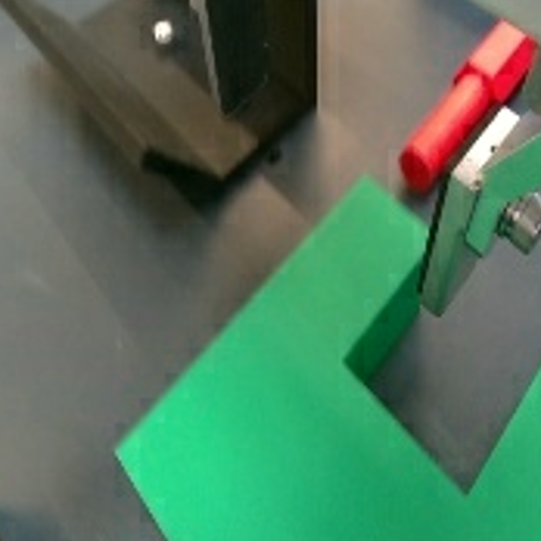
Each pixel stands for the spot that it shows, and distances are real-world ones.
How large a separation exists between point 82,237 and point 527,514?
172 mm

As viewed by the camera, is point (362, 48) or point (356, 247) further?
point (362, 48)

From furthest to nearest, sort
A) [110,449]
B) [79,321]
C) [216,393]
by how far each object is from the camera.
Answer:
[79,321]
[110,449]
[216,393]

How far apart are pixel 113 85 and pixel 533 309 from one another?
17.7 centimetres

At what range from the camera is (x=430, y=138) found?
18.5cm

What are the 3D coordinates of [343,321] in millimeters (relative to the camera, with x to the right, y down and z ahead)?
(21, 11, 138)

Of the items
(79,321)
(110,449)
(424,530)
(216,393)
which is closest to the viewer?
(424,530)

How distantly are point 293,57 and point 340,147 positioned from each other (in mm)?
35

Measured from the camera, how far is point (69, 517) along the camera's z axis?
151mm

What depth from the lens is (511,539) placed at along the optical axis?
0.354 ft

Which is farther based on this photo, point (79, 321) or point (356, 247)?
point (79, 321)

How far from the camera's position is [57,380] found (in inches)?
6.79

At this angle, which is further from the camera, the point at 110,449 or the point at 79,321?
the point at 79,321

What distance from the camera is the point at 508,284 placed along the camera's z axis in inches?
6.79

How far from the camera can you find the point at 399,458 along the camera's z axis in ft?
0.390

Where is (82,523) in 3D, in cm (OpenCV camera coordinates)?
(-5.7, 5.7, 15.0)

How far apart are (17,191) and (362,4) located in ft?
0.600

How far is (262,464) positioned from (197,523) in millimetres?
19

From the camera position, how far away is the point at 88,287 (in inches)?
7.45

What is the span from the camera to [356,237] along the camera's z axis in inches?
5.94

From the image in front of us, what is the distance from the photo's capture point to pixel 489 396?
15.4 centimetres

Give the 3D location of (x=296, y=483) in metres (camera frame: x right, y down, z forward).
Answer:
(0.007, 0.039, 0.119)

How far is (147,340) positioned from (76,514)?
0.156ft
